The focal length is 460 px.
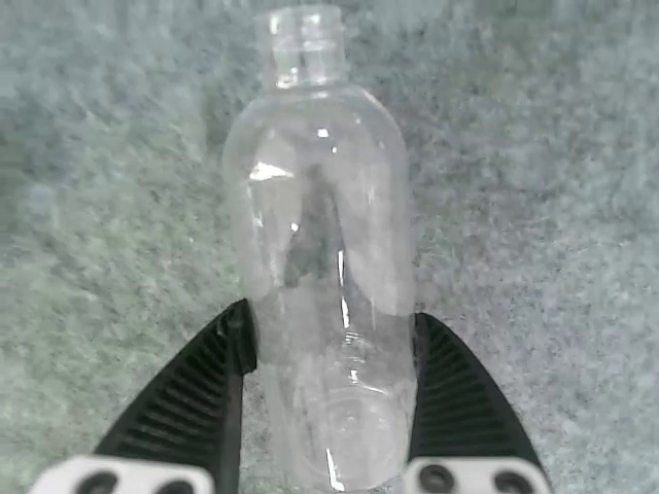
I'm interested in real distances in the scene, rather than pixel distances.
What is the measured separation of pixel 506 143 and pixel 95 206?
0.377ft

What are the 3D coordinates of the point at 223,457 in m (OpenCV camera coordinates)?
(-0.021, 0.038, 0.084)

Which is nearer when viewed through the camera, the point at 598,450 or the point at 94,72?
the point at 94,72

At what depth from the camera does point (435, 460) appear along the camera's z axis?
0.079m

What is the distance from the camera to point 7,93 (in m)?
0.124

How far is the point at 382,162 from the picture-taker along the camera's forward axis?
0.381 feet

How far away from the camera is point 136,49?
11.8cm

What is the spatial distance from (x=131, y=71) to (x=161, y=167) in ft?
0.082

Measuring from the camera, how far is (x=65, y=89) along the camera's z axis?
123mm

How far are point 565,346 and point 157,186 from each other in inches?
5.15

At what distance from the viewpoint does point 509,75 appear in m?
0.119

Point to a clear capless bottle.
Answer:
(319, 277)

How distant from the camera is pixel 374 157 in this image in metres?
0.115

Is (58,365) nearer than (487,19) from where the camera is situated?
No

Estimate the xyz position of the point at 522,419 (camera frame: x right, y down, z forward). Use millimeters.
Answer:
(61, 57, 154)

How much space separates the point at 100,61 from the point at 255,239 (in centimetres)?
6.0

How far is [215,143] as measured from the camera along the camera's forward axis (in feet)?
0.415
